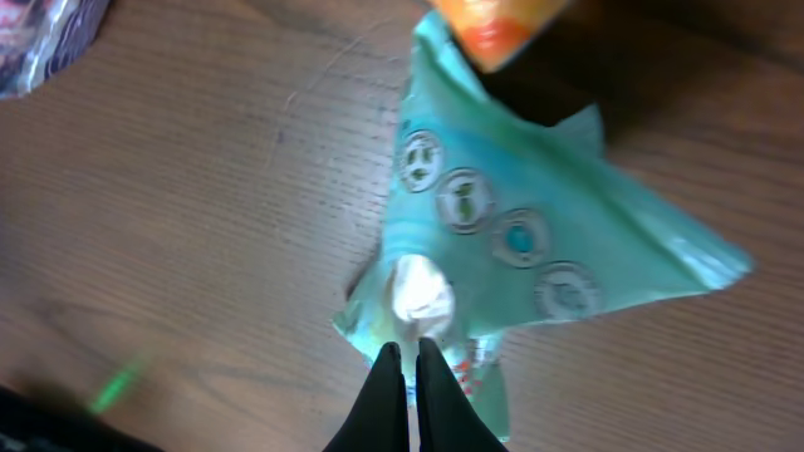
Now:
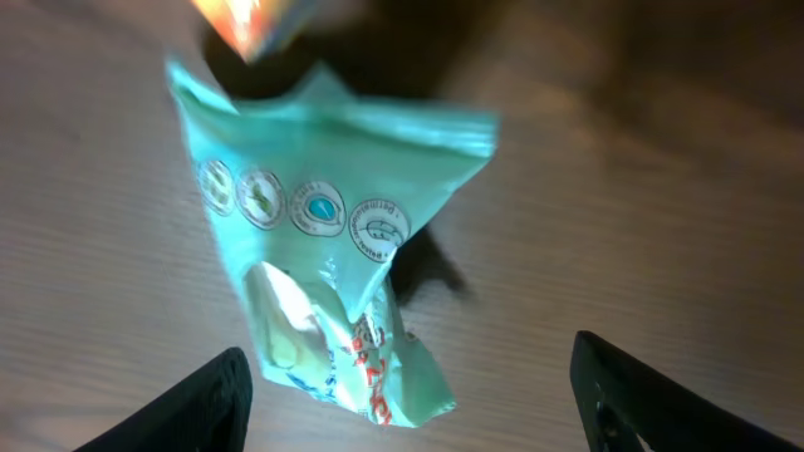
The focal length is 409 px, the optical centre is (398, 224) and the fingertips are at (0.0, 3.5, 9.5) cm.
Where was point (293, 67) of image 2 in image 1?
[525, 71]
